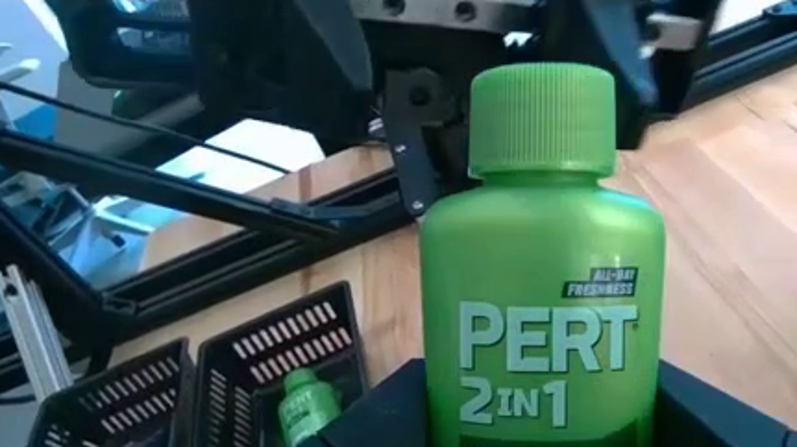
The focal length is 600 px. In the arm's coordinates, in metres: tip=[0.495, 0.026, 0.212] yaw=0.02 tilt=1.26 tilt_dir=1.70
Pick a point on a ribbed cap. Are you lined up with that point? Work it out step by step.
Ribbed cap: pixel (540, 119)
Where the gripper would land, going straight down: (541, 377)
Offset right in the picture ≈ 0.014 m
Offset up in the picture ≈ 0.006 m
Picture right, in the arm's axes = (cos(yaw), sin(yaw)) = (cos(0.02), sin(0.02)) = (1.000, 0.020)
Picture up, in the arm's axes = (-sin(yaw), cos(yaw)) = (-0.020, 1.000)
Move = offset right · picture right + offset up · picture up = 0.014 · (1.000, 0.020) + 0.006 · (-0.020, 1.000) = (0.014, 0.006) m
New position = tip + move = (0.495, 0.026) + (0.014, 0.006) = (0.509, 0.032) m
Length of the move = √(0.014² + 0.006²) = 0.015 m
Lined up (within 0.02 m)? 0.015 < 0.02, so yes
